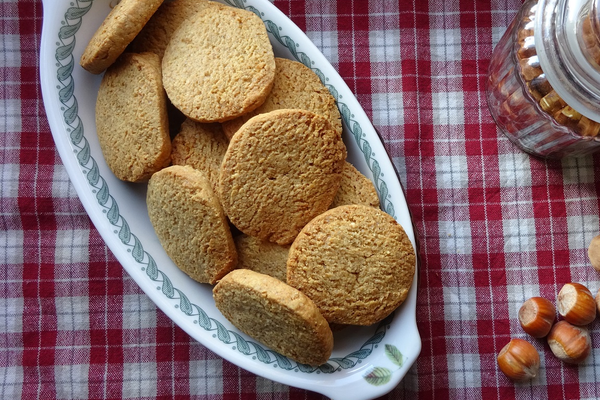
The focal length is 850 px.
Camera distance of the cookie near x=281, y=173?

336 millimetres

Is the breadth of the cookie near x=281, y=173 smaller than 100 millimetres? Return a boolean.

true

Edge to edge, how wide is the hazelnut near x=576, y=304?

17 millimetres

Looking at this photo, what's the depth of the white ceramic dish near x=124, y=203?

348 millimetres

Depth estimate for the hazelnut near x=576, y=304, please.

375 millimetres

